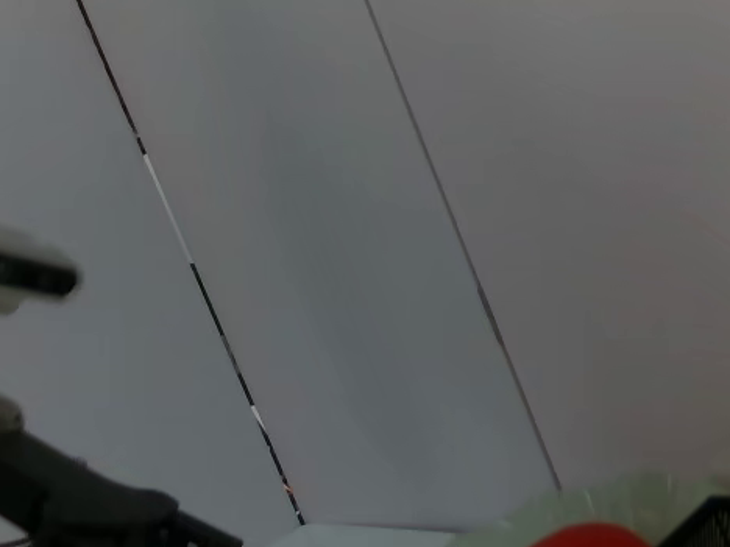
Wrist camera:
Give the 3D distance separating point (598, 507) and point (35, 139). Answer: about 26 in
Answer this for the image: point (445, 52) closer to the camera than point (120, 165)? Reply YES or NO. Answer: YES
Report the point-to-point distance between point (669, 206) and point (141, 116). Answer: about 24 in
